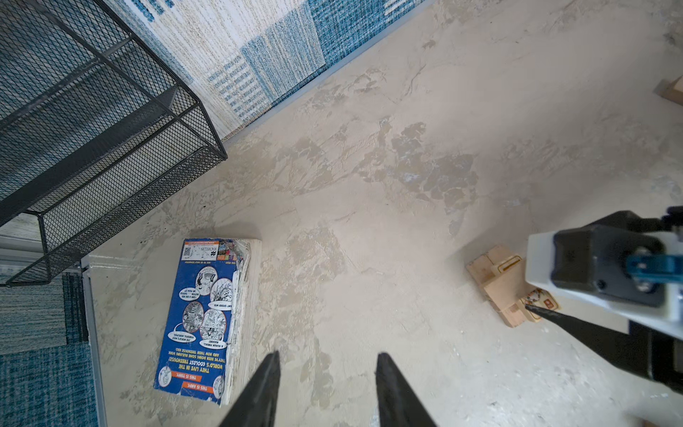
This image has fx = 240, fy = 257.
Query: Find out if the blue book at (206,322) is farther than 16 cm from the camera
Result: Yes
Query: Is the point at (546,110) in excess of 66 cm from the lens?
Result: No
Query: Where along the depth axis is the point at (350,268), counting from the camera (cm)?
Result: It's about 33.9 cm away.
